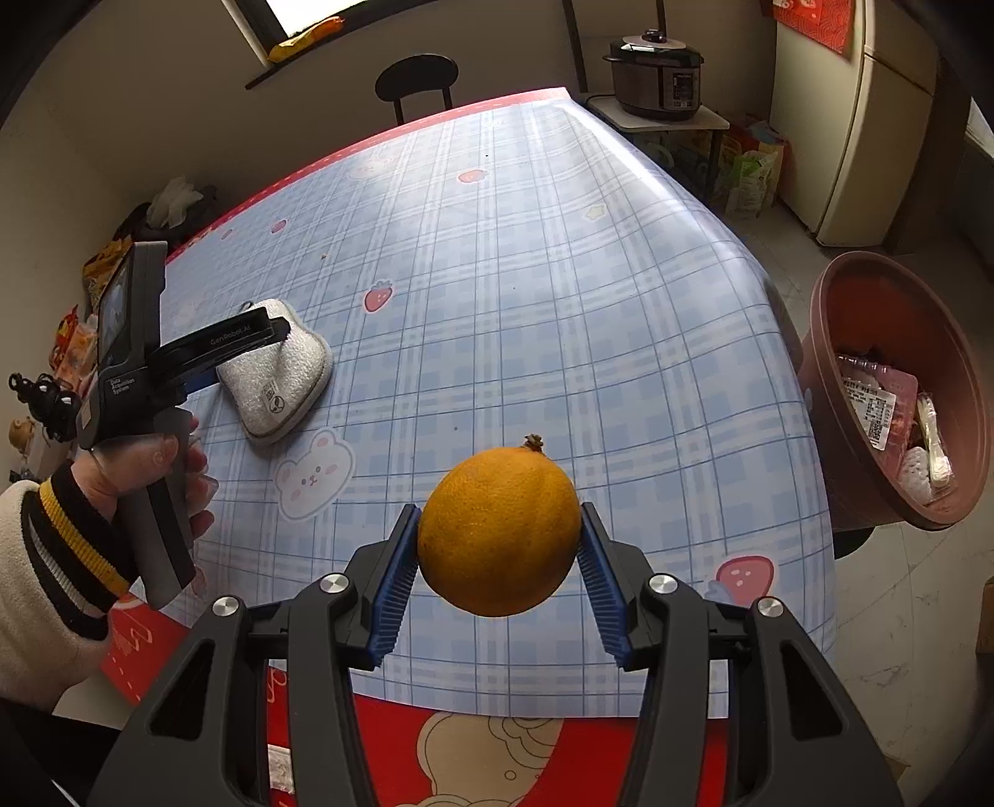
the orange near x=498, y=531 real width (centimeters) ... 4.9
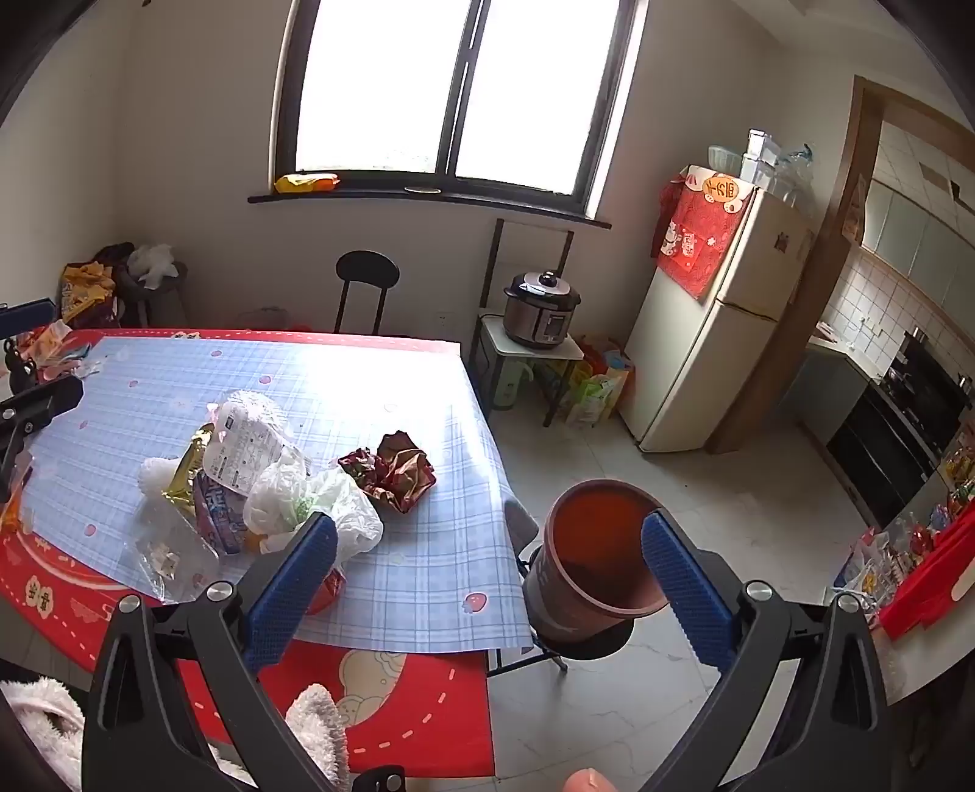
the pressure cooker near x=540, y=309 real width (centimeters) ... 27.1
